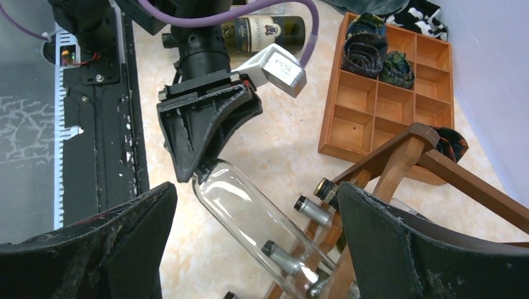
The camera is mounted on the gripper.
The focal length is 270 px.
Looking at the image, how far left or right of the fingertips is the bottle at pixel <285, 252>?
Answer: 2.4 cm to the right
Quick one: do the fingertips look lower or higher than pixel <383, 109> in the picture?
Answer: lower
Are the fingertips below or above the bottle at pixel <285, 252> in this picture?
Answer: above
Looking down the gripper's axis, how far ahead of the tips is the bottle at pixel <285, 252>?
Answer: 1.4 cm
